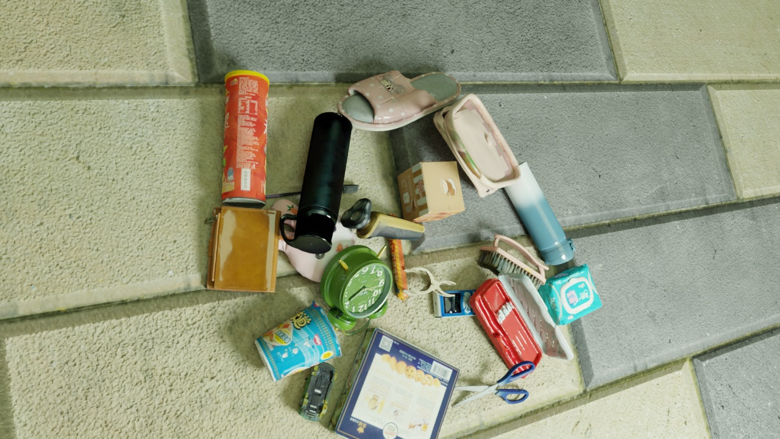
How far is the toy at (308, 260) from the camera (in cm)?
92.7
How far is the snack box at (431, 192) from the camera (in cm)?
101.8
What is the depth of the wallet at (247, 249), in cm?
87.2
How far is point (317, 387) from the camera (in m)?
0.87
